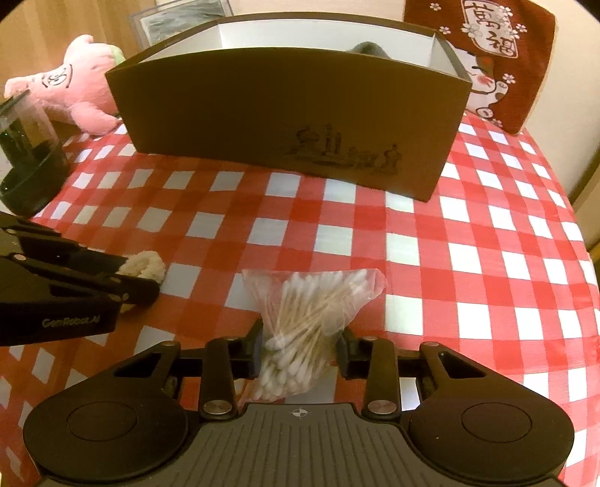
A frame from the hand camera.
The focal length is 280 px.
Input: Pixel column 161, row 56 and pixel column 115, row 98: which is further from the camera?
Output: I think pixel column 161, row 56.
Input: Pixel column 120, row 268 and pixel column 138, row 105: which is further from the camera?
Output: I think pixel column 138, row 105.
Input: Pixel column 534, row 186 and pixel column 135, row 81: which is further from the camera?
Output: I think pixel column 534, row 186.
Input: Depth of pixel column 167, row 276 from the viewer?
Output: I'd say 0.197 m.
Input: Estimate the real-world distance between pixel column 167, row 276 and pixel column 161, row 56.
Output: Straight line: 0.289 m.
